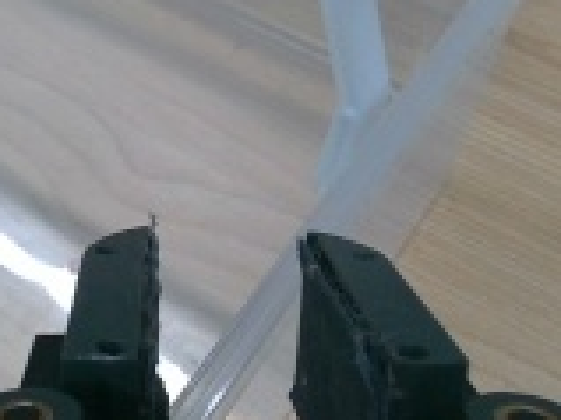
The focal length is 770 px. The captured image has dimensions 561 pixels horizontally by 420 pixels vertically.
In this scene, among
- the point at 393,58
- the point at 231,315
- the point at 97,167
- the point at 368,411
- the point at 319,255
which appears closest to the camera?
the point at 368,411

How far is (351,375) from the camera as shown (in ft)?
0.272

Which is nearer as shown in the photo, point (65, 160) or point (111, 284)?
point (111, 284)

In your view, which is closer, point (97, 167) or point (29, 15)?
point (97, 167)

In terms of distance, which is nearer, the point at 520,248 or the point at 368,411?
the point at 368,411

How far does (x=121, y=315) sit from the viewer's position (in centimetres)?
8.2

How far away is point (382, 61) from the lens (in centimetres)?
26.2

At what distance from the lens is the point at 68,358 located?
7.3 cm

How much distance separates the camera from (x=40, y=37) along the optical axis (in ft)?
0.877

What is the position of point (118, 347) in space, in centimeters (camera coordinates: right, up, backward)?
(-1.7, -1.4, -7.6)

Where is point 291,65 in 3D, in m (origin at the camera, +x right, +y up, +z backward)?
(0.002, 0.048, -0.260)

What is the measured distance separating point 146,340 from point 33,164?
17.5 cm

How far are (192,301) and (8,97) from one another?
101 millimetres

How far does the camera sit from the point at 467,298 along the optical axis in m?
0.217

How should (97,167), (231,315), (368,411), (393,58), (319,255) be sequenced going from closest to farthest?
1. (368,411)
2. (319,255)
3. (231,315)
4. (97,167)
5. (393,58)

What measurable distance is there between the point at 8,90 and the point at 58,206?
0.174 feet

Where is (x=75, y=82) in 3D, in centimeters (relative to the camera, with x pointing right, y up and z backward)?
(-7.0, 4.3, -25.6)

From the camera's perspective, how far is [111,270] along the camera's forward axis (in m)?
0.093

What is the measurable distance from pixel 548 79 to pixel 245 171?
99 mm

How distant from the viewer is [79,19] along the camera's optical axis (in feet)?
0.891

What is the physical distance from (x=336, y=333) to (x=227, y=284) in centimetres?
13.2

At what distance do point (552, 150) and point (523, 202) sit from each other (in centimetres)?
2.1

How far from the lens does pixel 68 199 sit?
0.232 m
